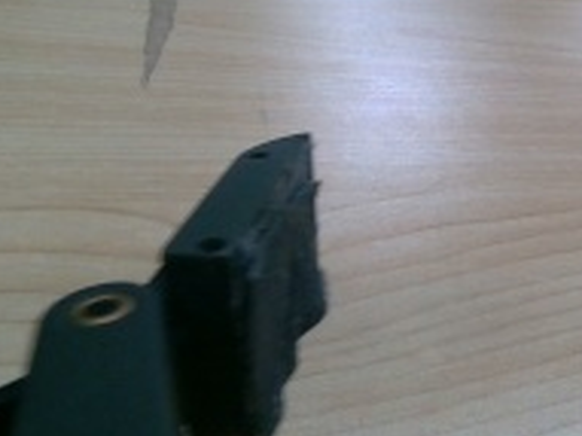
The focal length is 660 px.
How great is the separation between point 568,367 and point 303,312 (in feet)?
0.284

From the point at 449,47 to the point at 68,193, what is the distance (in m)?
0.146

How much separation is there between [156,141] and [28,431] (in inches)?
5.61

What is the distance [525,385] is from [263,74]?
0.131 m

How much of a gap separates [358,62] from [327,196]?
7.1 centimetres

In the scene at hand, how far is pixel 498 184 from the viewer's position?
192mm

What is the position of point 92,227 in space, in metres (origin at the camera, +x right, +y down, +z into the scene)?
(-0.046, 0.002, 0.172)

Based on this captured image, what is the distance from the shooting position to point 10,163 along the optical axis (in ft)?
0.606

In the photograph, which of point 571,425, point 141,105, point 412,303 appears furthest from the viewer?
point 141,105

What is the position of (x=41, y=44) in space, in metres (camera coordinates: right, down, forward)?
(-0.076, -0.055, 0.223)

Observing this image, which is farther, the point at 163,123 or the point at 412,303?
the point at 163,123

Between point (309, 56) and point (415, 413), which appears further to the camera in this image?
point (309, 56)

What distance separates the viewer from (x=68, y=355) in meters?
0.067

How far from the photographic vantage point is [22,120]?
0.646ft

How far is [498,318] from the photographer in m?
0.158

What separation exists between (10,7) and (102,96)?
5.8cm

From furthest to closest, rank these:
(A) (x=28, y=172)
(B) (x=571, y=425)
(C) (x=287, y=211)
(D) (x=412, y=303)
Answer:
(A) (x=28, y=172)
(D) (x=412, y=303)
(B) (x=571, y=425)
(C) (x=287, y=211)

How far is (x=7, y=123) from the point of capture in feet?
0.643

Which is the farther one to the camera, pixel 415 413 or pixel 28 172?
pixel 28 172

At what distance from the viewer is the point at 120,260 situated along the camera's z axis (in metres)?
0.165

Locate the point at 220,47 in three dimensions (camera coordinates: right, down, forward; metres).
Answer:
(-0.023, -0.058, 0.231)

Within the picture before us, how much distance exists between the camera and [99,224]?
6.78 inches

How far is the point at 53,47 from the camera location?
22.3 centimetres
